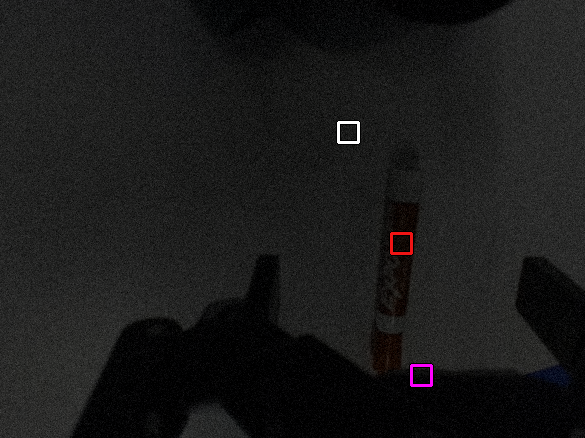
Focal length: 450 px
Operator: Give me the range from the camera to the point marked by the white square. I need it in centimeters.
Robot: 23.0
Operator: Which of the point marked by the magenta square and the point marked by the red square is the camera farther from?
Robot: point marked by the red square
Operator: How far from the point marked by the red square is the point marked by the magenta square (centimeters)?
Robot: 14.4
